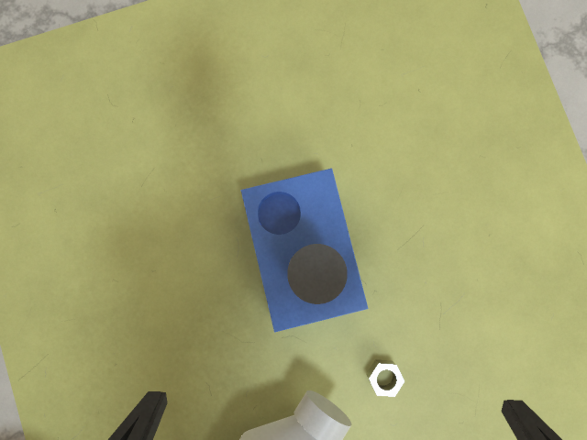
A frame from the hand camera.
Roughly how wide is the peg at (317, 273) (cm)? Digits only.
2.8

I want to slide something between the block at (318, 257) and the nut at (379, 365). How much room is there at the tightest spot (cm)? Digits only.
3.8

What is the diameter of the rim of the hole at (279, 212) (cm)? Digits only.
2.6

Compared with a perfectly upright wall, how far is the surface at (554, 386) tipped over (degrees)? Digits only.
90

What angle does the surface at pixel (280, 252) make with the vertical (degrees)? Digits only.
90

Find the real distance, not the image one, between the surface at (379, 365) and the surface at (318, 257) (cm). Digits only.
10.5

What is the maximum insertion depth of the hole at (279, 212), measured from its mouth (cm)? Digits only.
1.0

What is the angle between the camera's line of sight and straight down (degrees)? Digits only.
5

